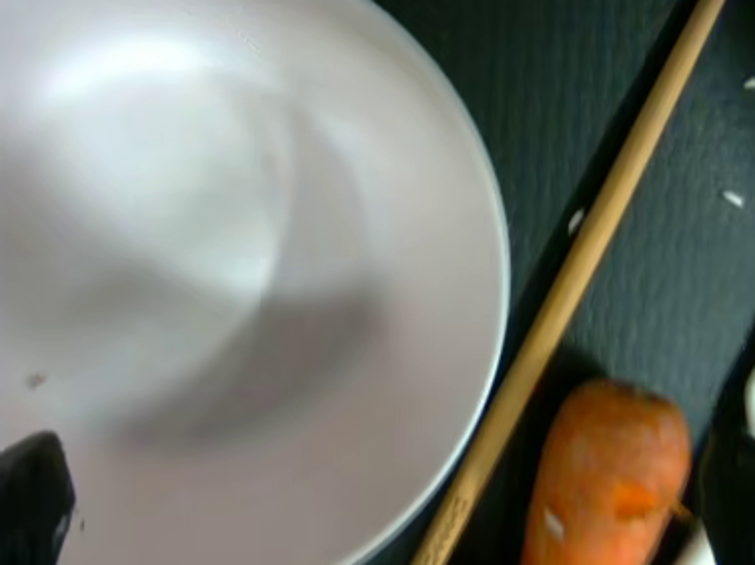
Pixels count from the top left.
Robot, how far forward along the approach axis is the carrot from your fingertips in inches? -> 1.8 inches
How far to the left or right of where the gripper is pointing is the carrot in inches? -> right 2.2 inches
